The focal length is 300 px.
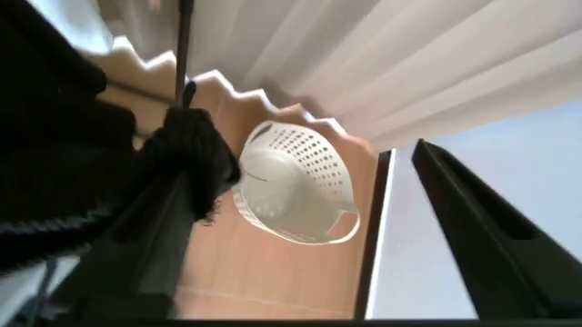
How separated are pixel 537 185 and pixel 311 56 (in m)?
0.747

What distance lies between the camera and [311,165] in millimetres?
1233

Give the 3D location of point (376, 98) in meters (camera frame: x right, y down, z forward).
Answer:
(0.316, -0.240, 1.096)

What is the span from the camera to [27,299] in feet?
2.383

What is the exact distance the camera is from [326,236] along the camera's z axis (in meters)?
1.017

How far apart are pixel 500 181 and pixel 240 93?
39.87 inches

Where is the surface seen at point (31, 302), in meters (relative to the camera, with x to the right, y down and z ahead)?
(-0.641, 0.346, 0.727)

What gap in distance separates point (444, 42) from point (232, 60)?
27.80 inches

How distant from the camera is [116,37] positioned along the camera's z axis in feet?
3.735

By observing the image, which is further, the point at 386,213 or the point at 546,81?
the point at 386,213

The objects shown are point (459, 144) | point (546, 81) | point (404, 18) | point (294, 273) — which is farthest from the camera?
point (294, 273)

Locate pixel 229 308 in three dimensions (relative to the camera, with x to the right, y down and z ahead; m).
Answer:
(-0.236, 0.565, 1.153)

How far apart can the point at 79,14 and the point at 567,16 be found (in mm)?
1049

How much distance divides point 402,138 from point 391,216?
353mm

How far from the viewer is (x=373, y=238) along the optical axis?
139.2 centimetres

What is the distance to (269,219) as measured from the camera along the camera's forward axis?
124.1 centimetres

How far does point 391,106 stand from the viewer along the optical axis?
1.123m

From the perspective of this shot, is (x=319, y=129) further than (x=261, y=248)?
Yes

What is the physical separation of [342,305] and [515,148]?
3.055 ft

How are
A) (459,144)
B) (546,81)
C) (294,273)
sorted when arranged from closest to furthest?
(546,81), (459,144), (294,273)

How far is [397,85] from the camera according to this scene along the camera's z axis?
976 millimetres

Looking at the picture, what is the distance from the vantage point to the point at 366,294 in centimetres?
131.2
